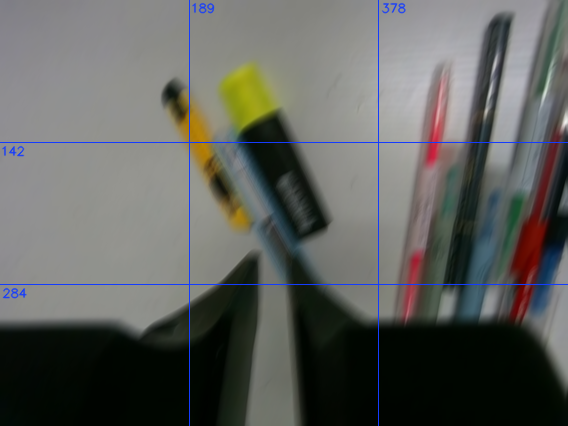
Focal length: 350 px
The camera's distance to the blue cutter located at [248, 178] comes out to 8 in.
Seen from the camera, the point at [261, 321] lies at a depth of 9 in.
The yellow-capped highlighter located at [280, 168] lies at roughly 8 in from the camera.
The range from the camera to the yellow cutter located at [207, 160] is 9 in.
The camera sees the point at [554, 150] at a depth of 7 in.
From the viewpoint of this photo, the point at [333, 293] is 9 in away.
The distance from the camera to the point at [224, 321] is 3 in.
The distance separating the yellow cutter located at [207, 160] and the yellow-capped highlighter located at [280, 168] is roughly 2 in.
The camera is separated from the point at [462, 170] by 7 in.
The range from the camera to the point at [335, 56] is 8 in.
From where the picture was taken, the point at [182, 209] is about 9 in away.
